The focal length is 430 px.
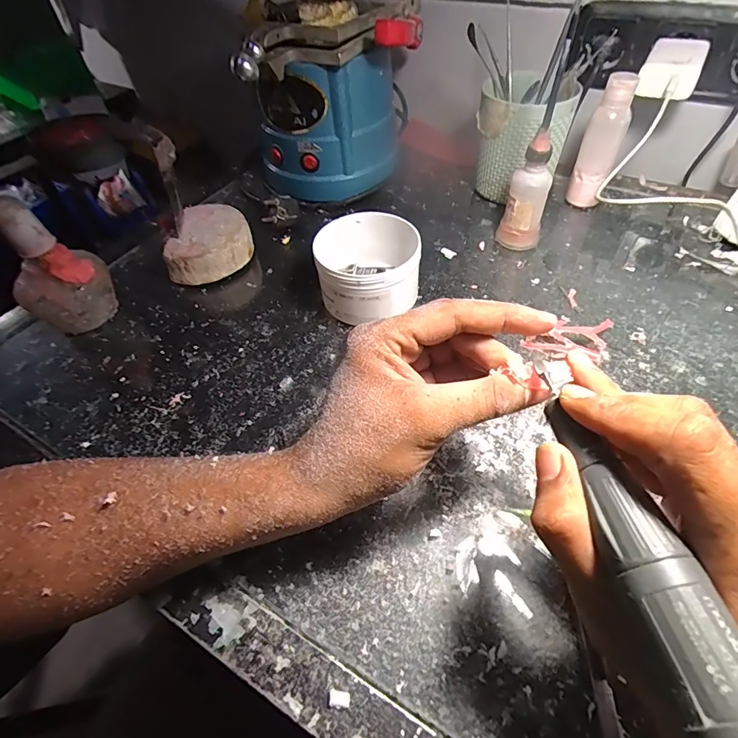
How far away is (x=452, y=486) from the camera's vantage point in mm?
290

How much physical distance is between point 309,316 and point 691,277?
36.6 cm

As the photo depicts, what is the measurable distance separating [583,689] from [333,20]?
56.7cm

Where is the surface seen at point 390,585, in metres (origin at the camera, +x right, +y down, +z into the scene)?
(0.013, 0.128, 0.254)

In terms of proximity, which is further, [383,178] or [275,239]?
[383,178]

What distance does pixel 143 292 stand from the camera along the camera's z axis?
17.29 inches

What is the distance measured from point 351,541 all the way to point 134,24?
0.987 metres

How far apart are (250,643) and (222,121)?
1.038 metres

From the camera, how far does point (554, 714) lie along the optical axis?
21.3 cm

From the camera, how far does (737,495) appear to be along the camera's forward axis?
0.131m

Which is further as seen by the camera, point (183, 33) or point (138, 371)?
point (183, 33)

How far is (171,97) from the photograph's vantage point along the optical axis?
0.828 metres

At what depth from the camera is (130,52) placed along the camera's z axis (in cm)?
79.2

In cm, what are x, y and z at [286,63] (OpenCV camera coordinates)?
(-7.9, -29.0, 40.7)

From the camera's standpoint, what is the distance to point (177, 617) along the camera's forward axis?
25.1 centimetres

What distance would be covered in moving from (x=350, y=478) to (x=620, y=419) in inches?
4.67

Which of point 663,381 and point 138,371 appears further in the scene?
point 138,371

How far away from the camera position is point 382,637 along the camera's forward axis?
23.7 cm

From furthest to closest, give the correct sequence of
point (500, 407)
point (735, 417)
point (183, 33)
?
point (183, 33), point (735, 417), point (500, 407)

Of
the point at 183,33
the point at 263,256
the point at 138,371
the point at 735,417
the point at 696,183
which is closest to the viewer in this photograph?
the point at 735,417

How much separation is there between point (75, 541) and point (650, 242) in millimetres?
538

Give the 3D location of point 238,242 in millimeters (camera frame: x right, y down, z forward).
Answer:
(-130, -126, 427)

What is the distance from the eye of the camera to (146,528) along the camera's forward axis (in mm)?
216
